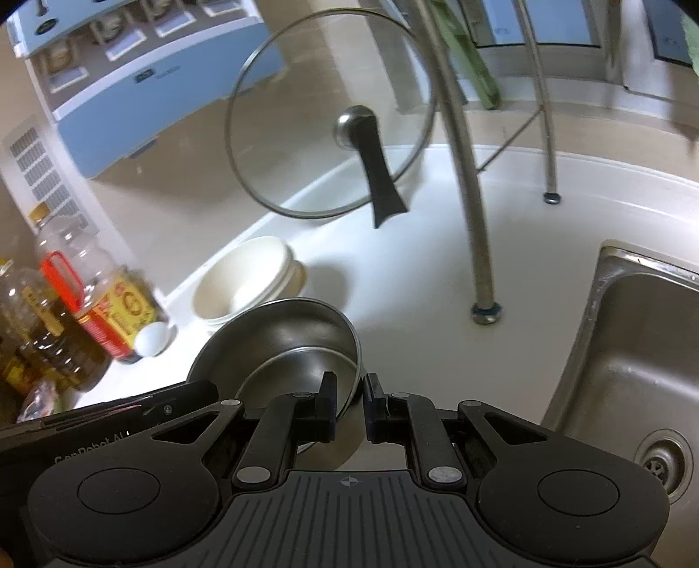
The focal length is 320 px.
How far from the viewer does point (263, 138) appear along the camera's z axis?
1.514 feet

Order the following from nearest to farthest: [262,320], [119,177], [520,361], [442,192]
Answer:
[262,320], [520,361], [119,177], [442,192]

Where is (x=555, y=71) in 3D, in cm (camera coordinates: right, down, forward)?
(34.9, -38.6, 36.3)

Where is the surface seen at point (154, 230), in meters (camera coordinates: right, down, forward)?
(-0.268, -0.097, 0.390)

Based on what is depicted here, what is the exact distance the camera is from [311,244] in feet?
1.661

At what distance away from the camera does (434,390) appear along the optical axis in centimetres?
25.6

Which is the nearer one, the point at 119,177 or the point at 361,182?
the point at 119,177

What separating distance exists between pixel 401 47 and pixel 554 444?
64.3cm

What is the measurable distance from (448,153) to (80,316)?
64.1 centimetres

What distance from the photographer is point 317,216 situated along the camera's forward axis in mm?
515

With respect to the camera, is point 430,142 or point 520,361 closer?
point 520,361

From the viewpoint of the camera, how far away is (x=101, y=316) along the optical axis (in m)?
0.382

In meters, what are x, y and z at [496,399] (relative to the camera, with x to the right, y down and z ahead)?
(0.116, 0.076, 0.230)

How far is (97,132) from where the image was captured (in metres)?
0.240

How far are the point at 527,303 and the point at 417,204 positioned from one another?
0.860 feet

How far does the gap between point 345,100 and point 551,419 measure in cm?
60.2

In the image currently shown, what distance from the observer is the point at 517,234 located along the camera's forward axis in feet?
1.177

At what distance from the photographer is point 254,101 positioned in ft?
1.400

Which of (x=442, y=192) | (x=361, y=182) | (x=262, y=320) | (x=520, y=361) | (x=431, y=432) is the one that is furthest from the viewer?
(x=361, y=182)

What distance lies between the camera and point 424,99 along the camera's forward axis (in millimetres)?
536

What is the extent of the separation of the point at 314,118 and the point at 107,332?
490 millimetres

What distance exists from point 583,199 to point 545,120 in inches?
5.10

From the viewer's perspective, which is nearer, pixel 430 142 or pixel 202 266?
pixel 202 266
